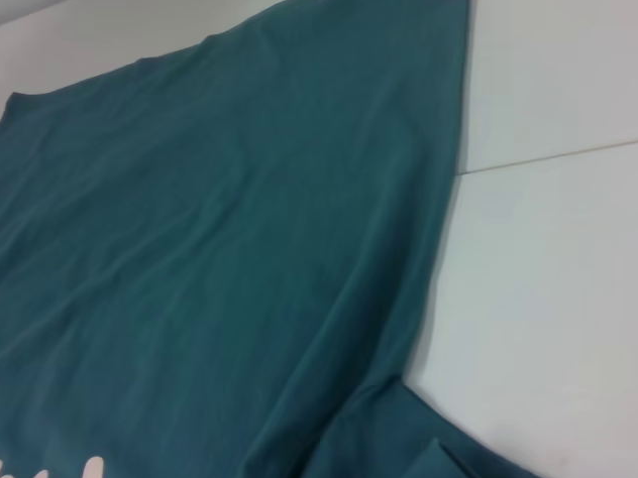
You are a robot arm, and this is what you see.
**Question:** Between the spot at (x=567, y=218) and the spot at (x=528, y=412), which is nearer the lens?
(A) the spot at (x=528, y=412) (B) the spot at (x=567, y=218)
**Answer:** (A) the spot at (x=528, y=412)

